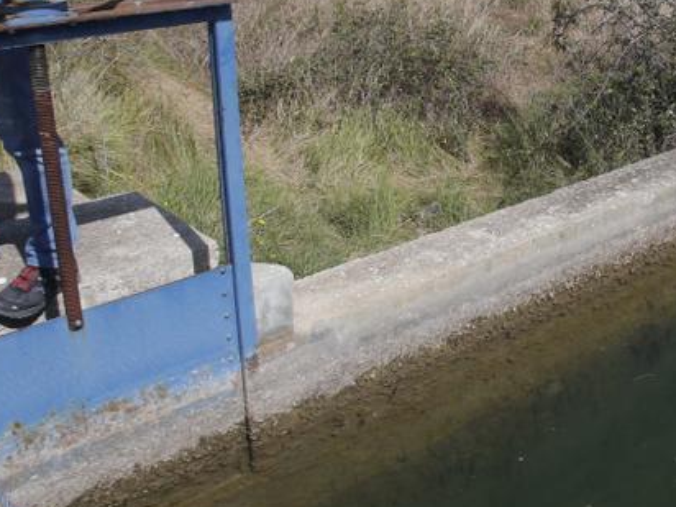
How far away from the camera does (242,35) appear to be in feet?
20.0

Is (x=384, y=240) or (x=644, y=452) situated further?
(x=384, y=240)

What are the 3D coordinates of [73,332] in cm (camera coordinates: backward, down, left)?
(-292, 20, 68)

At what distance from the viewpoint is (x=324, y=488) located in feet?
10.9

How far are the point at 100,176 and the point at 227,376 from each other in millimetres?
1770

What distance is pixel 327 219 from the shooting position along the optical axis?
4.49 meters

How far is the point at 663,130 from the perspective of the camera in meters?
5.08

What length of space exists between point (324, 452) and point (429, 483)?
35cm

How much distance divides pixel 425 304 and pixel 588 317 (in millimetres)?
846

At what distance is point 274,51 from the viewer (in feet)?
19.3

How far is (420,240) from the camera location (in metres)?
3.83

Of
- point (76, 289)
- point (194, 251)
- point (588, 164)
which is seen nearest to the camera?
point (76, 289)

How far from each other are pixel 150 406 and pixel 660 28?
367 centimetres

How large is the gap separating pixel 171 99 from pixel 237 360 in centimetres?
258

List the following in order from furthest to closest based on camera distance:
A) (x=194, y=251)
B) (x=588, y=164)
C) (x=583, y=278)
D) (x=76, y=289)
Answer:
(x=588, y=164) → (x=583, y=278) → (x=194, y=251) → (x=76, y=289)

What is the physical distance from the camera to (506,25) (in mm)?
6971

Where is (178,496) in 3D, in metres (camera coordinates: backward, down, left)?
(-3.23, 0.70, 0.44)

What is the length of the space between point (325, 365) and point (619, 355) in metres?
1.22

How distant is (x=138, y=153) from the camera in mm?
4902

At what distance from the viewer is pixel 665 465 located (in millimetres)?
3367

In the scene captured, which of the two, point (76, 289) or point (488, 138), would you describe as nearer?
point (76, 289)

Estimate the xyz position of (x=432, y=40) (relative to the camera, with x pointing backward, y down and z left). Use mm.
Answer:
(-5798, -1226, -538)

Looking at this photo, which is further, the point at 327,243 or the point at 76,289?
the point at 327,243
